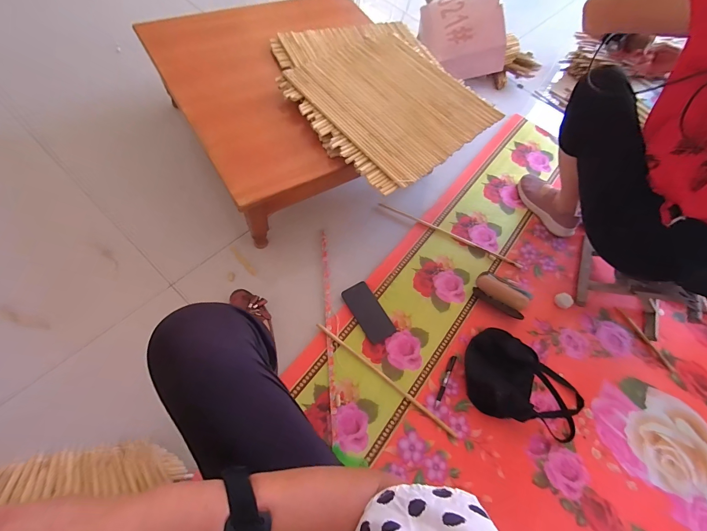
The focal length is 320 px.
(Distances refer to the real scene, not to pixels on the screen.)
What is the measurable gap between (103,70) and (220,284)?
112.2 cm

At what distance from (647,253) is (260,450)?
3.111ft

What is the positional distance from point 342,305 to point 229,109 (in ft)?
1.913

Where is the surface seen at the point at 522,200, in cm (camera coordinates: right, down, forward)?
(59.8, -22.7, 113.0)

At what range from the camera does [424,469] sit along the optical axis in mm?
714

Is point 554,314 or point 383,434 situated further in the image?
point 554,314

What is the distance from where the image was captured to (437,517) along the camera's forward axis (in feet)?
0.800

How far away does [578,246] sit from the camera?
104.4 cm

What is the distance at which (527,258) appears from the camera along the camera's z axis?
1025 mm

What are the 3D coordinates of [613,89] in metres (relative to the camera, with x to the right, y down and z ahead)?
(0.590, -0.399, 0.724)

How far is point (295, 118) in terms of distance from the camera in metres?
0.885

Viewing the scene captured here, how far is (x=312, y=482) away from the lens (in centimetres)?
29.8

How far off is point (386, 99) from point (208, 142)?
46.7cm

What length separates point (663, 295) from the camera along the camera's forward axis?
885mm

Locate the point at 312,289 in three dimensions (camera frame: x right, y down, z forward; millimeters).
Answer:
(-135, 81, 1062)

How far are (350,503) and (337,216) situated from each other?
849 mm

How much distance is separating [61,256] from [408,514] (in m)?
1.595

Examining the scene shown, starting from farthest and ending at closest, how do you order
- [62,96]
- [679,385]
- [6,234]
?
[62,96] → [6,234] → [679,385]

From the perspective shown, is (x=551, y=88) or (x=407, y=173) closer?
(x=407, y=173)

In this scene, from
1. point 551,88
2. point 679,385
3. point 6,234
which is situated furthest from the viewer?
point 551,88

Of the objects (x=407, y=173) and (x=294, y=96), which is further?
(x=294, y=96)

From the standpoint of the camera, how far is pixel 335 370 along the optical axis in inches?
31.56

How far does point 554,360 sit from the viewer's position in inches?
34.80
